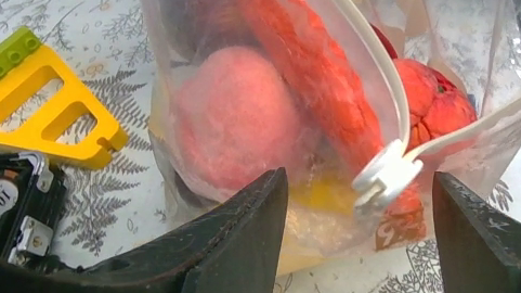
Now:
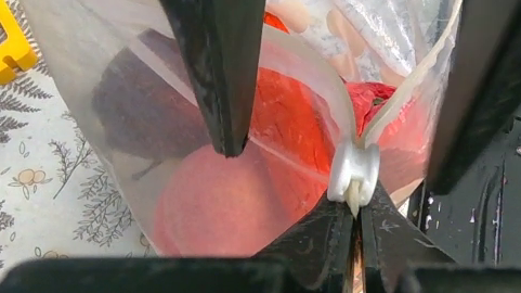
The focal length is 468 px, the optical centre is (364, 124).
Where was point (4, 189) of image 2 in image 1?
hidden
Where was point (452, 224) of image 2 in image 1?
out of view
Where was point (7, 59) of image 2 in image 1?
[100, 140]
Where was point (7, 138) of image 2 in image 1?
[114, 218]
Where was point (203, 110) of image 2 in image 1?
moved
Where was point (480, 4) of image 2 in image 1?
moved
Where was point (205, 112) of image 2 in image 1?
moved
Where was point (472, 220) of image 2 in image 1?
out of view
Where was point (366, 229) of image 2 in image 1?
on the gripper
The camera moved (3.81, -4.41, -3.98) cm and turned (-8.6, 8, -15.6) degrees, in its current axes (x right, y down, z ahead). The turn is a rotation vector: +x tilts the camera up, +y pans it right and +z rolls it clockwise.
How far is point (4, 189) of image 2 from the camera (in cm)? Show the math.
In image 1: hidden, so can't triangulate
Estimated depth ≈ 31.2 cm
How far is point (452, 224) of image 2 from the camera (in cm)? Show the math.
In image 1: out of view, so can't triangulate
Estimated depth ≈ 36.8 cm
